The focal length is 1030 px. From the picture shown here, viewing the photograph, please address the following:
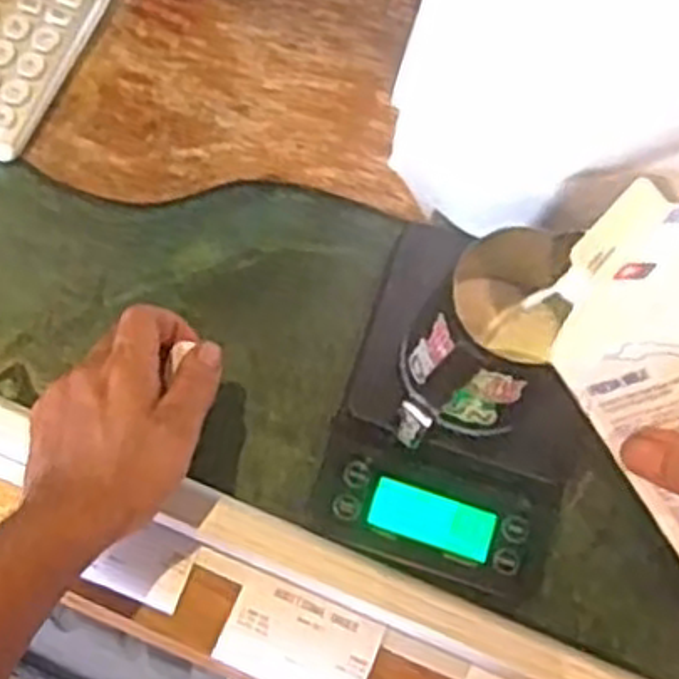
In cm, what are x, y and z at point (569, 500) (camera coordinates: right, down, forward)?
(12.6, 9.0, 58.5)

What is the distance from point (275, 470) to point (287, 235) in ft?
0.48

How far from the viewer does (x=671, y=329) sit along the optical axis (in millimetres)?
402

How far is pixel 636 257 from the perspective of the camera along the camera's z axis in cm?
41.8

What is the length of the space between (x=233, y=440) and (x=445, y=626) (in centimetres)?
15.1

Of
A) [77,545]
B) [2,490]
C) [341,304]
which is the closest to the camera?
[77,545]

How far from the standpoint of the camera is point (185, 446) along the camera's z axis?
49.2cm

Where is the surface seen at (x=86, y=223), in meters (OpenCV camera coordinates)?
(-0.149, -0.068, 0.607)

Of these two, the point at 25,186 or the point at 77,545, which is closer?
the point at 77,545

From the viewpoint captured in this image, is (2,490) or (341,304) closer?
(2,490)

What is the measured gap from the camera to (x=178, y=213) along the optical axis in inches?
24.34

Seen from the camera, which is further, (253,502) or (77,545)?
(253,502)

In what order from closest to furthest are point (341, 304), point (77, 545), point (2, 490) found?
1. point (77, 545)
2. point (2, 490)
3. point (341, 304)

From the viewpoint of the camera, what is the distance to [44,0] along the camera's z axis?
63.7cm

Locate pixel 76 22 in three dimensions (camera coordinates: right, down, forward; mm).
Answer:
(-161, -191, 637)

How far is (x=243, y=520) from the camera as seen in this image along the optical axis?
538 mm

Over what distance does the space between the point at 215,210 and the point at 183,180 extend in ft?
0.09

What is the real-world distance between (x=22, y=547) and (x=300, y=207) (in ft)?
0.93

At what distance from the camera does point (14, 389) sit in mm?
559

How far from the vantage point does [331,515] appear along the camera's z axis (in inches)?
21.64

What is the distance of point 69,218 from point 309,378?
171 millimetres

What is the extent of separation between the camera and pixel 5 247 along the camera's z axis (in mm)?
592

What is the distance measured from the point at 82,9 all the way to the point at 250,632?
0.39 metres
